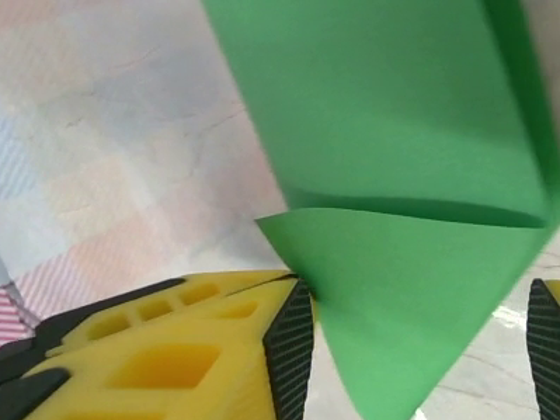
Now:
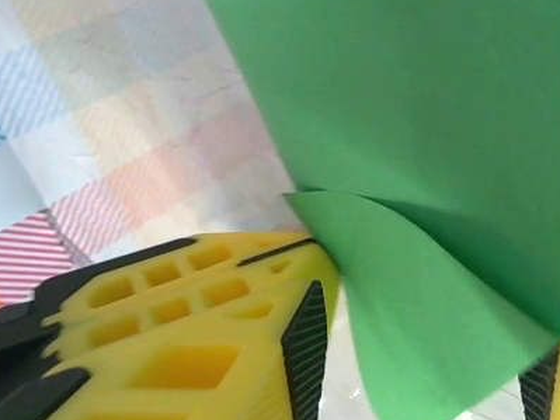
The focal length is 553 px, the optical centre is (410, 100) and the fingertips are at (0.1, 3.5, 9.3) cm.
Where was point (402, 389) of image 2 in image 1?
[384, 370]
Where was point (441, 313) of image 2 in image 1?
[417, 280]
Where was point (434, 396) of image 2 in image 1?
[423, 355]
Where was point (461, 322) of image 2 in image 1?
[441, 270]
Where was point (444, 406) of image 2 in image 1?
[435, 358]
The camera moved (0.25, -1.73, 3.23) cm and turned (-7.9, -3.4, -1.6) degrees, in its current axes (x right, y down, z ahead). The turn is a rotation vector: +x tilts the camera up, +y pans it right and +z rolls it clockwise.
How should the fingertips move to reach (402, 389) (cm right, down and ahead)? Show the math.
In image 1: (384, 370)
Lens distortion: small
Without the rotation = (384, 370) rotated by (7.9, 3.4, 1.6) degrees = (411, 280)
Shift in y = 280 - 389 = -109 px
Pixels from centre = 280 - 100 = 180 px
Depth = (focal length · move down - pixels from centre · move ahead) / shift = (553 · (-1.73) - 180 · 3.23) / (-109) = (-956.69 - 581.4) / (-109) = -1538.09 / (-109) = 14.1 cm
Right of the camera = (x - centre x) · depth / focal length = (402 - 410) · 14.1 / 553 = -0.2 cm
Down from the camera = (y - centre y) · depth / focal length = (389 - 100) · 14.1 / 553 = 7.4 cm
Offset = (right, down, depth) - fingertips = (-0.2, 7.4, 14.1) - (0.1, 3.5, 9.3) = (-0.3, 3.9, 4.8) cm
Is that point where the fingertips would close? no
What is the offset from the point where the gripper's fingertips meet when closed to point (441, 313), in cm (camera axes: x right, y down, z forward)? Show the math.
In image 1: (417, 280)
Lens distortion: small
Without the rotation = (417, 280) rotated by (7.9, 3.4, 1.6) degrees = (445, 200)
Shift in y = 200 - 313 = -113 px
Pixels from centre = 200 - 100 = 100 px
Depth = (focal length · move down - pixels from centre · move ahead) / shift = (553 · (-1.73) - 100 · 3.23) / (-113) = (-956.69 - 323) / (-113) = -1279.69 / (-113) = 11.3 cm
Right of the camera = (x - centre x) · depth / focal length = (441 - 410) · 11.3 / 553 = 0.6 cm
Down from the camera = (y - centre y) · depth / focal length = (313 - 100) · 11.3 / 553 = 4.4 cm
Offset = (right, down, depth) - fingertips = (0.6, 4.4, 11.3) - (0.1, 3.5, 9.3) = (0.5, 0.9, 2.0) cm
Is that point where the fingertips would close? maybe
